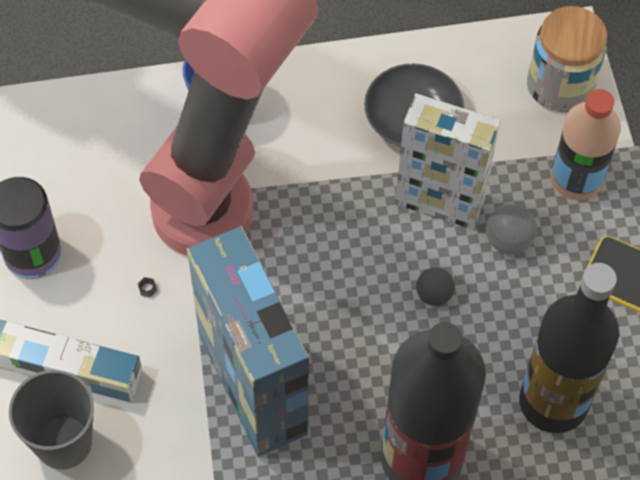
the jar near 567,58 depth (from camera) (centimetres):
182
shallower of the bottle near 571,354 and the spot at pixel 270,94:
bottle near 571,354
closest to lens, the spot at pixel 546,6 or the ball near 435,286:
ball near 435,286
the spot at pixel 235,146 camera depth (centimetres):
164
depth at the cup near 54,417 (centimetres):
172
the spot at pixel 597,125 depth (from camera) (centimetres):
174
